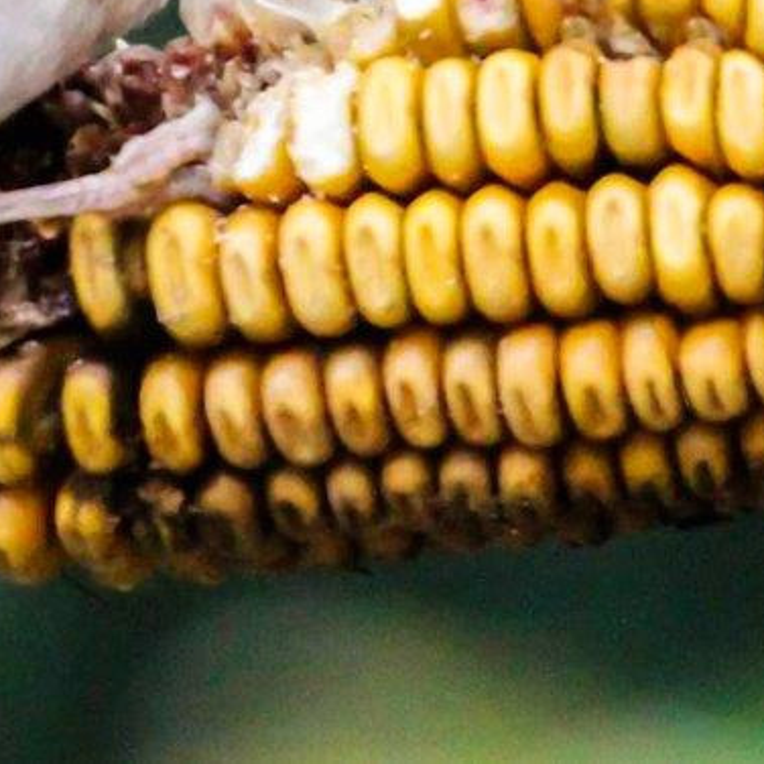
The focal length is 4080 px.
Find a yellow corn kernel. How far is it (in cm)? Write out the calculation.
Pixel: (681, 238)
Edges: (673, 165), (687, 311)
Apparent span = √((687 − 673)² + (311 − 165)²) = 147 px
True span ≈ 1.0 cm
Distance from the camera = focal length × true span ÷ apparent span = 4080 × 1.0 ÷ 147 = 27.8 cm
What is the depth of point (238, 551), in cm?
31.1
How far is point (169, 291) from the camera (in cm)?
30.4
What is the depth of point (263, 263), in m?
0.30
